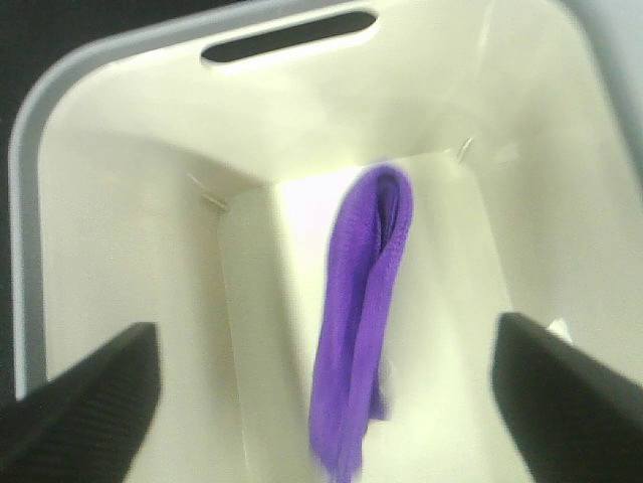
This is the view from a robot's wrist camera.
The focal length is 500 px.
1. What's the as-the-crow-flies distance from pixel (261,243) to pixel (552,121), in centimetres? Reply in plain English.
Close to 22.6 cm.
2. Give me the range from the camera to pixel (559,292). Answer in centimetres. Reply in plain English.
Somewhere near 31.3 cm.
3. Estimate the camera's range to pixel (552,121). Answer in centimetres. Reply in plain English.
Pixel (552,121) sits about 27.2 cm away.
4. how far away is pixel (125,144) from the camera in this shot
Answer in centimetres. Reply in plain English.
It's 28.3 cm away.
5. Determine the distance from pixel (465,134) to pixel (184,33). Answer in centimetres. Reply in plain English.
Close to 21.5 cm.
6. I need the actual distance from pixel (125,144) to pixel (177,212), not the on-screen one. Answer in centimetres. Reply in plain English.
Close to 7.2 cm.
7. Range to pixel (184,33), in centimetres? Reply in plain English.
Around 24.0 cm.
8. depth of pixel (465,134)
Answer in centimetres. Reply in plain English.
I'd say 36.9 cm.
